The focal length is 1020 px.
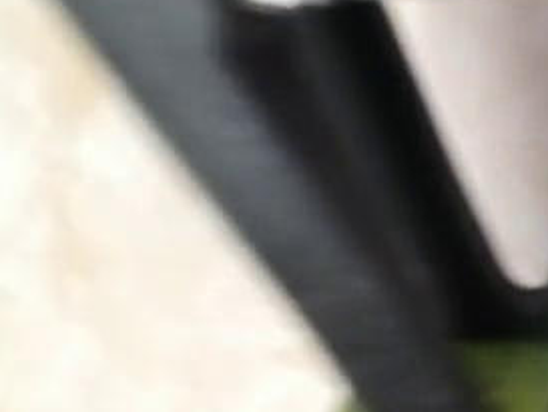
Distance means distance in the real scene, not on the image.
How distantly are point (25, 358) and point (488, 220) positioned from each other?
0.291ft

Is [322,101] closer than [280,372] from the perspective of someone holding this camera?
Yes

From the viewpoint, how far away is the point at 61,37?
185 mm

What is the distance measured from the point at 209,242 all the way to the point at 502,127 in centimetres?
5.8

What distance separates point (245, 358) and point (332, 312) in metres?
0.100

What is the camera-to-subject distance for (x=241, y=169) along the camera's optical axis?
8.2cm

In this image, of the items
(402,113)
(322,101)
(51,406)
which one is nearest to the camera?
(322,101)

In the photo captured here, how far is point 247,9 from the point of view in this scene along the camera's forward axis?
7.5cm

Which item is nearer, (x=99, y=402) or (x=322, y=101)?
(x=322, y=101)

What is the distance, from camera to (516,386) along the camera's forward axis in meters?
0.103

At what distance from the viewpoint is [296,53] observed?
8.1 cm

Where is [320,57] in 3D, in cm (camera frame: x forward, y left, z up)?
(8.7, -0.4, 1.3)

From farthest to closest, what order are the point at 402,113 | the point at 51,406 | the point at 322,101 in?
the point at 51,406 > the point at 402,113 > the point at 322,101

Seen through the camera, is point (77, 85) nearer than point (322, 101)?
No

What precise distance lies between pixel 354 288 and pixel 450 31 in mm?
112

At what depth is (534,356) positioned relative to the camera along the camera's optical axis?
0.355ft

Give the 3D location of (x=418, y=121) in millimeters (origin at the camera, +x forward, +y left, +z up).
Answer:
(113, -16, 9)

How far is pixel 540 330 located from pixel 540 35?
9.0 centimetres

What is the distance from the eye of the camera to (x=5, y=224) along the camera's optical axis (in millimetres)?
184

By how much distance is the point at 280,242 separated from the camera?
0.086 m

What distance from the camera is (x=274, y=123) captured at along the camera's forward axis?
80mm

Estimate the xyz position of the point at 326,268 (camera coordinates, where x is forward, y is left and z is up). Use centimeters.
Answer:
(8.7, -0.4, -0.5)
